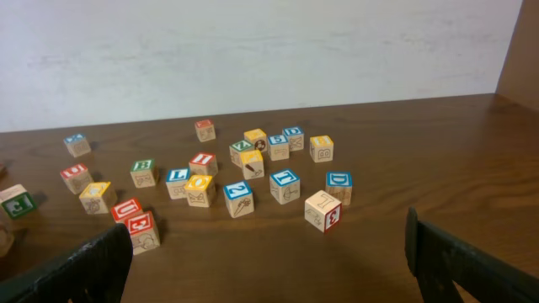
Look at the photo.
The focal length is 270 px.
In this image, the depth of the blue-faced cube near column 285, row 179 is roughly 350 mm.
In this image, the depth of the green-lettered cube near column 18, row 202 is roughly 358 mm.
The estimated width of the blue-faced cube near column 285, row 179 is 42 mm.
